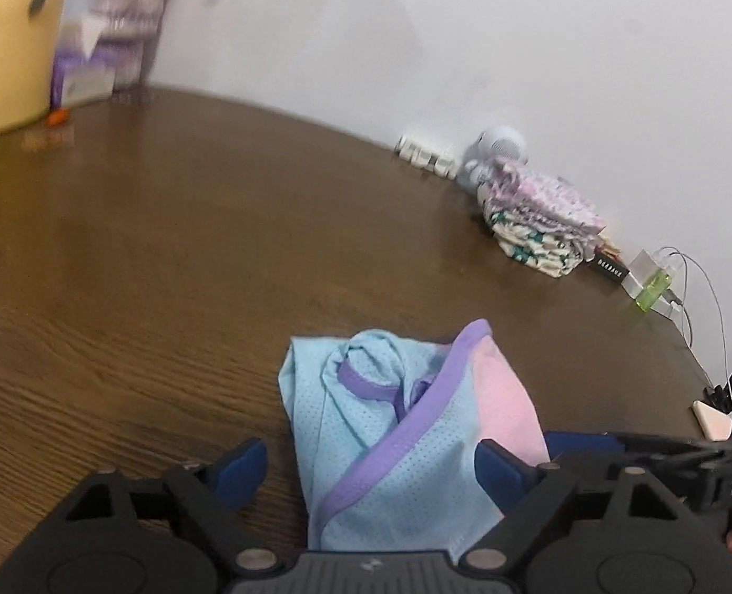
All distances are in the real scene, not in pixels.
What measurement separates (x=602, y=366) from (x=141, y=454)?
0.420m

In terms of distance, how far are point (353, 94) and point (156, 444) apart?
594 mm

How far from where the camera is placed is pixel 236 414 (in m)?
0.179

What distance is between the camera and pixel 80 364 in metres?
0.161

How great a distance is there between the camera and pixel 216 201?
0.315 metres

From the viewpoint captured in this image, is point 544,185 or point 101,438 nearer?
point 101,438

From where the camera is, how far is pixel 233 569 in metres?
0.048

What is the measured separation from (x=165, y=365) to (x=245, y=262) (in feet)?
0.344

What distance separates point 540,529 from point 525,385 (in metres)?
0.242

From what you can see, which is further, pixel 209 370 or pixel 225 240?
pixel 225 240

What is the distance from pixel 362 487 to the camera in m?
0.142

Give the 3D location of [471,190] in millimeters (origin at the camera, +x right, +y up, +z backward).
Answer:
(168, 176, -603)

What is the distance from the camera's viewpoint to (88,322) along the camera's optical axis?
180mm

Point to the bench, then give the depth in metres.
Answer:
[162,267], 0.234 metres

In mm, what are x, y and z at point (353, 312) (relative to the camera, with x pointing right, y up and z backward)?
(-9, -11, -271)

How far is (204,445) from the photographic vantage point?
0.523 ft

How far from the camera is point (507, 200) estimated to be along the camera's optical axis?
0.447 m

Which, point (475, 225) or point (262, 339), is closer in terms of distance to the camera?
point (262, 339)
